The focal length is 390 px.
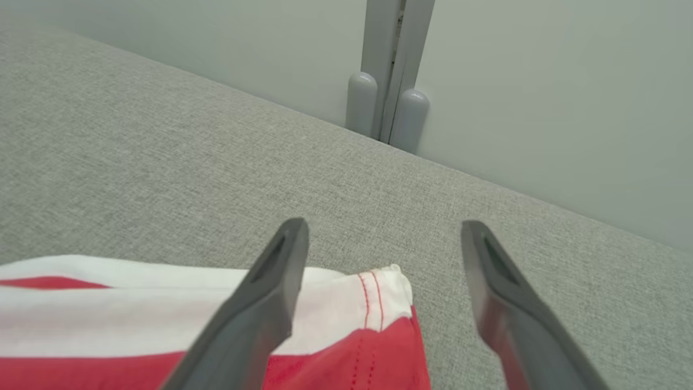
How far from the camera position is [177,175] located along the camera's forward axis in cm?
20.3

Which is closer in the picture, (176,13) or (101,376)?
(101,376)

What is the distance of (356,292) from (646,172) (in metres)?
0.462

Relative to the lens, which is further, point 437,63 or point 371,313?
point 437,63

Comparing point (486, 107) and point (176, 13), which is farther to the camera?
point (176, 13)

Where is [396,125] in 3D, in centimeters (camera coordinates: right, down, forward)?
(7.2, -9.7, 55.3)

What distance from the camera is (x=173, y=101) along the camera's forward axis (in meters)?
0.249

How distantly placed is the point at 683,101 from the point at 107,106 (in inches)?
19.93

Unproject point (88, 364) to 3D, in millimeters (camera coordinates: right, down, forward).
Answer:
(-76, 50, 118)

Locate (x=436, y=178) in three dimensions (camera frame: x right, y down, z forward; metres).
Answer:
(0.053, -0.010, 0.229)

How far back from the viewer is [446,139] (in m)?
0.533

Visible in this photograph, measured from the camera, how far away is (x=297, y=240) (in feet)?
0.320

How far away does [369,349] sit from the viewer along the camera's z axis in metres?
0.133

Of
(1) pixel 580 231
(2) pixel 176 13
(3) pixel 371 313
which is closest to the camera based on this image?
(3) pixel 371 313

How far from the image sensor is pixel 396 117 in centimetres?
54.3

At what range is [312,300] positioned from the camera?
0.148m

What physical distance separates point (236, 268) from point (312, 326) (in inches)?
1.77

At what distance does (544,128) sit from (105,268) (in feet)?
1.524

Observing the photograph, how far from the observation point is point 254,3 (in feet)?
1.675

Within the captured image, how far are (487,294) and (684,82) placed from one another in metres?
0.437

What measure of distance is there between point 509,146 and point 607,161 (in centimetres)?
11.4

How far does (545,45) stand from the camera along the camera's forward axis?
0.400 metres

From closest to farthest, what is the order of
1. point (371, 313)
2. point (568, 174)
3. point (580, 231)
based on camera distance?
point (371, 313), point (580, 231), point (568, 174)
